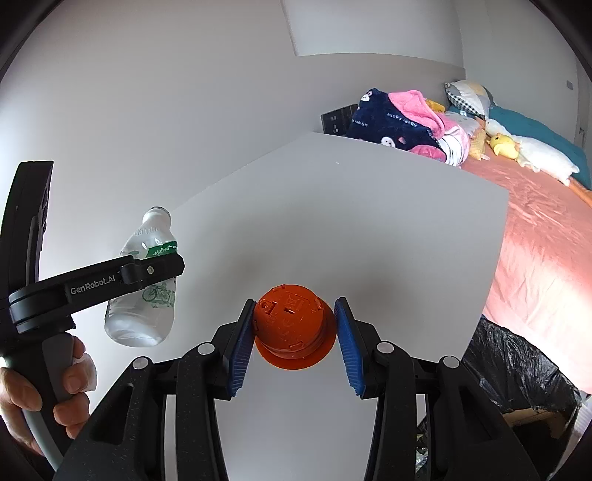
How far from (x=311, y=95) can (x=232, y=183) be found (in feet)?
1.06

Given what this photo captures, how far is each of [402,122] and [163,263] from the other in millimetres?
598

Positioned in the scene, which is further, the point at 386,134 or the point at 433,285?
the point at 386,134

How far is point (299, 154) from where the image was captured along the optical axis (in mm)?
453

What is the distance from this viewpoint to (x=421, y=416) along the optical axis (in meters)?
0.12

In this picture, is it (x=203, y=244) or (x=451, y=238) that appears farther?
(x=203, y=244)

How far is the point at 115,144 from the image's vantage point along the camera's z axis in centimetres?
26.7

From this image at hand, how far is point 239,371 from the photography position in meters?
0.08

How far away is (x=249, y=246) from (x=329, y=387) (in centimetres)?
19.1

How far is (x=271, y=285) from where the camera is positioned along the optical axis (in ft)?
0.77

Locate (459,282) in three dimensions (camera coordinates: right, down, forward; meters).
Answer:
(0.165, 0.034, 0.185)

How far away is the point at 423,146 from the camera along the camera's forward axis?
0.43 meters

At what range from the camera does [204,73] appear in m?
0.31

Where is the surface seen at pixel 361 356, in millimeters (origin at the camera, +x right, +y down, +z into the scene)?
(23, 38, 72)

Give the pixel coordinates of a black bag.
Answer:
(518, 373)

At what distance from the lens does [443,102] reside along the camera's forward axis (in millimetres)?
1135

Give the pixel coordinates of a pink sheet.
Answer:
(547,237)

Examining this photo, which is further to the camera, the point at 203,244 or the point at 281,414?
the point at 203,244

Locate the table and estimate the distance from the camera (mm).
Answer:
(370, 230), 260 mm

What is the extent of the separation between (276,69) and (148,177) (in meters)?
0.36
